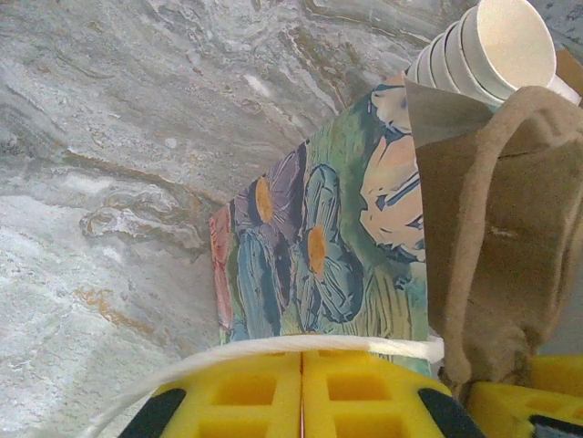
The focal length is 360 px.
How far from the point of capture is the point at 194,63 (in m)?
0.36

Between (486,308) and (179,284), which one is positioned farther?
(179,284)

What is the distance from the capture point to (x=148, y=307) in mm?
314

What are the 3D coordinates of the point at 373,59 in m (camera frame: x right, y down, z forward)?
(0.098, -0.203, 0.453)

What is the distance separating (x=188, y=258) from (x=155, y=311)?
0.177 feet

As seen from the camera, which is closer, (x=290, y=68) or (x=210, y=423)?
(x=210, y=423)

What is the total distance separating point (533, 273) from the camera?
0.527ft

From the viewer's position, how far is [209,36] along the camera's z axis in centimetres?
37.3

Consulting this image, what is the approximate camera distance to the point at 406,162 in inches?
3.75

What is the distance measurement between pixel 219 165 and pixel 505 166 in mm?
264

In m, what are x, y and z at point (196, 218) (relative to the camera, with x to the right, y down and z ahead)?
(-0.095, -0.001, 0.340)

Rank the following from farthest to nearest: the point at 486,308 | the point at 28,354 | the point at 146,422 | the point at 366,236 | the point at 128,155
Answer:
the point at 128,155 > the point at 28,354 > the point at 486,308 > the point at 366,236 > the point at 146,422

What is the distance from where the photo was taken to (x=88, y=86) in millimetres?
322

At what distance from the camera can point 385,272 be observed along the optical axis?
100 mm

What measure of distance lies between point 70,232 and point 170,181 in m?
0.09

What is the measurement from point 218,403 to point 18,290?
301 millimetres

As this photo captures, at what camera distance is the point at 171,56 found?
35.4 cm
